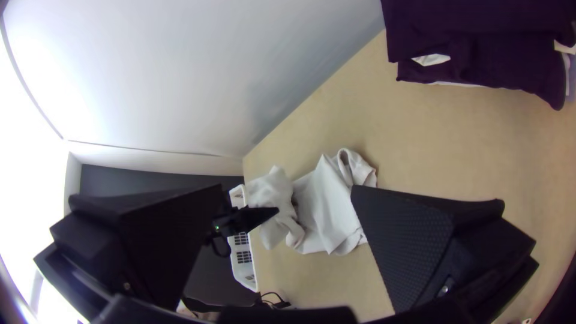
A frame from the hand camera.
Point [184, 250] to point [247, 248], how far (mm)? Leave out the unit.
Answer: 1292
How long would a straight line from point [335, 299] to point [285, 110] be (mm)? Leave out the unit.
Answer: 752
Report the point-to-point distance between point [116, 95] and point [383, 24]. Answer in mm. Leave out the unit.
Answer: 959
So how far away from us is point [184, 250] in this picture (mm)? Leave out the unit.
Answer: 65
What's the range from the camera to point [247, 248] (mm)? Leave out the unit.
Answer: 1155
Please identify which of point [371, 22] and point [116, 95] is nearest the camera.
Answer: point [371, 22]
